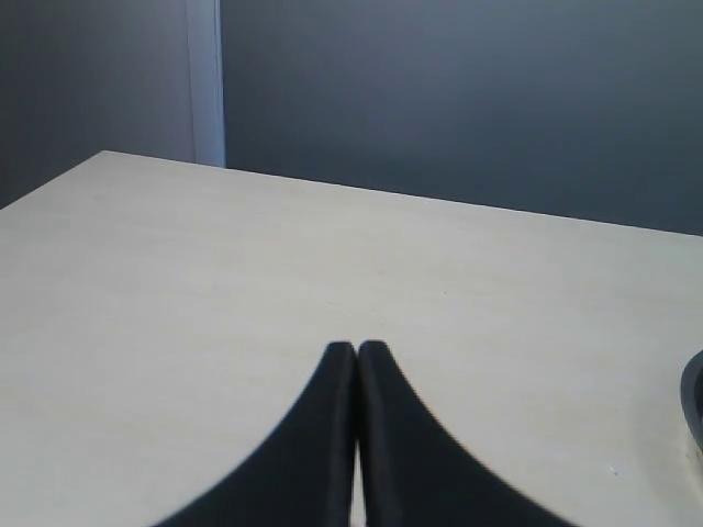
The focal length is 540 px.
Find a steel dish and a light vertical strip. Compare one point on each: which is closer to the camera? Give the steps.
Steel dish: at (694, 396), depth ≈ 34.3 cm
Light vertical strip: at (205, 82), depth ≈ 88.3 cm
Compare the depths: 34.3 < 88.3
Closer: steel dish
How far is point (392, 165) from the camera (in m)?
0.96
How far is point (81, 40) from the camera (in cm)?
86.8
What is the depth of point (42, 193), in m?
0.63
